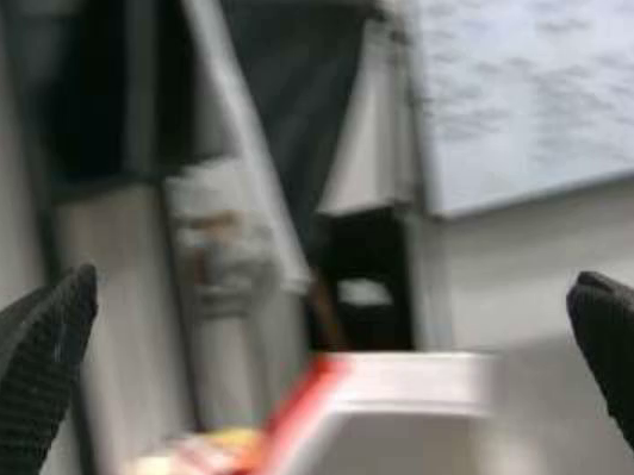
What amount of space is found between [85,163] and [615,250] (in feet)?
7.553

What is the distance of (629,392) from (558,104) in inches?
93.57

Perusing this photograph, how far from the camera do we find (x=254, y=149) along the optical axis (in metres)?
1.131

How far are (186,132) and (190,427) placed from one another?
1.854 feet

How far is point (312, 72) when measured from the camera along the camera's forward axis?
1223mm

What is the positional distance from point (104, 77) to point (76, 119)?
87 mm

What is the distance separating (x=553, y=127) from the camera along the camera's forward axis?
2.302 m

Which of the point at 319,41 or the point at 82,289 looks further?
the point at 319,41

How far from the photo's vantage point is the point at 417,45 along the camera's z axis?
2.304 m

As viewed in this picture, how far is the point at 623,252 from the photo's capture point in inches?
98.14

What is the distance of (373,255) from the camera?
255.6 centimetres

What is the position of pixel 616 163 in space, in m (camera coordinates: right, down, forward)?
(1.139, -0.210, 2.298)

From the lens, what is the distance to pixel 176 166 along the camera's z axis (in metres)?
1.033

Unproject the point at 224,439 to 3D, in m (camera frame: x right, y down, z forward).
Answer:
(-0.215, 0.347, 1.299)

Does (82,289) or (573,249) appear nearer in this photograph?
(82,289)

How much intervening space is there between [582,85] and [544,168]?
266 millimetres

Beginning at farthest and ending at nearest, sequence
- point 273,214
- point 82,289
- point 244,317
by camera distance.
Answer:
point 244,317 → point 273,214 → point 82,289

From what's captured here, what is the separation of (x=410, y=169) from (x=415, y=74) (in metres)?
0.285

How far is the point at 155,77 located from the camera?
98.0cm

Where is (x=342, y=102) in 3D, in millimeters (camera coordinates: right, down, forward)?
(50, -218, 1278)

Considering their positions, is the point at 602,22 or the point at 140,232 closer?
the point at 140,232

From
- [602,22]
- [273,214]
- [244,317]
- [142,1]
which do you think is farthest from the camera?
[602,22]

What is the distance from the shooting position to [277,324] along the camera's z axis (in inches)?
88.25
